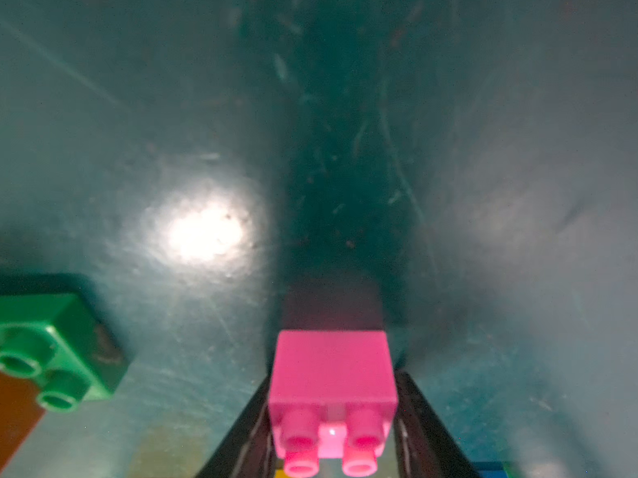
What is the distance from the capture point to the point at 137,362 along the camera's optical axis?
0.306ft

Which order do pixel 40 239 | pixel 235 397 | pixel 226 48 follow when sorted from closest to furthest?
1. pixel 226 48
2. pixel 40 239
3. pixel 235 397

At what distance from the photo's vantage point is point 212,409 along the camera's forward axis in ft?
0.359

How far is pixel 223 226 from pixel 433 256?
5.2 cm

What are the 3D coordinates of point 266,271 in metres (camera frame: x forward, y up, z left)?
(0.071, -0.008, 0.013)

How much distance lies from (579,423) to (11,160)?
0.207 metres

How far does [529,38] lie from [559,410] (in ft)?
0.442

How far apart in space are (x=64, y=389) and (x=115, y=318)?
0.062ft

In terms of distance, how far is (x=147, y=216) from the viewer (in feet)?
0.207

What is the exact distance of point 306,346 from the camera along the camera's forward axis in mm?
79

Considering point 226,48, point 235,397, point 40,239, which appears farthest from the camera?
point 235,397

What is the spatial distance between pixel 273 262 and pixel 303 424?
0.122ft

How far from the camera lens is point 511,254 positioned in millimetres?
68

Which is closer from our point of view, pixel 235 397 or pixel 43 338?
pixel 43 338

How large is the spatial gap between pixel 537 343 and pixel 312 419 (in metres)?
0.076

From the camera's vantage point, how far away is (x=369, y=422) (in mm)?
68

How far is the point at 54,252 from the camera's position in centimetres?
6.9

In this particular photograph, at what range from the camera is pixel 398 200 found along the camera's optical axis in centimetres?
6.0

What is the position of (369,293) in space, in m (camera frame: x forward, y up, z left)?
(0.075, -0.014, -0.014)

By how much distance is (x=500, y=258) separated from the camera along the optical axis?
0.227ft

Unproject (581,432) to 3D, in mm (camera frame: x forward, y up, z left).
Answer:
(122, -83, -120)

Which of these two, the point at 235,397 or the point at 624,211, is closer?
the point at 624,211

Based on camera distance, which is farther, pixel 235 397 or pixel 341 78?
pixel 235 397
